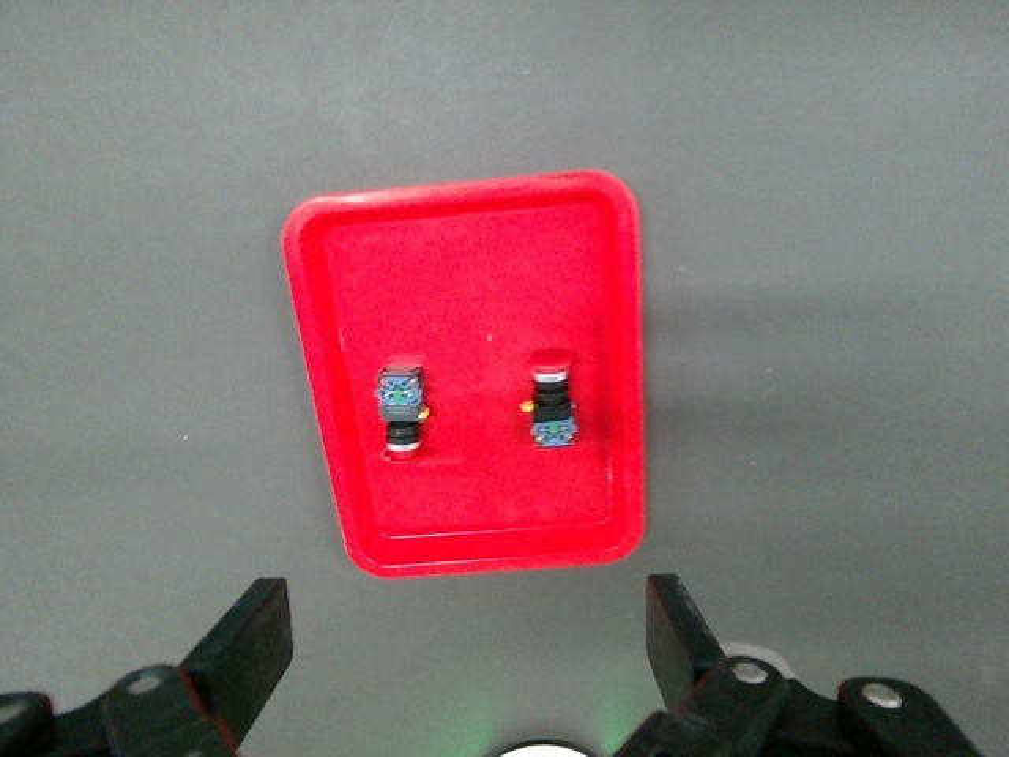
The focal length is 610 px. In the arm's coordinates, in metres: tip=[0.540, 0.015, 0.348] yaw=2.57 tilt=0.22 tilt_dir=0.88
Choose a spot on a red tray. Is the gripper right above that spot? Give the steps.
Red tray: at (473, 253)
Where the gripper would land: (507, 330)
Offset right in the image ~ -0.025 m
Offset up in the image ~ 0.063 m
Image right, in the arm's axes = (cos(yaw), sin(yaw)) = (cos(2.57), sin(2.57)) = (-0.841, 0.541)
Image up, in the arm's axes = (-sin(yaw), cos(yaw)) = (-0.541, -0.841)
Move = offset right * image right + offset up * image up = -0.025 * (-0.841, 0.541) + 0.063 * (-0.541, -0.841) = (-0.013, -0.067) m
Goal = tip + move = (0.540, 0.015) + (-0.013, -0.067) = (0.527, -0.052) m
Distance to move = sqrt((-0.013)**2 + (-0.067)**2) = 0.068 m
Lined up (within 0.02 m)? 0.068 >= 0.02, so no
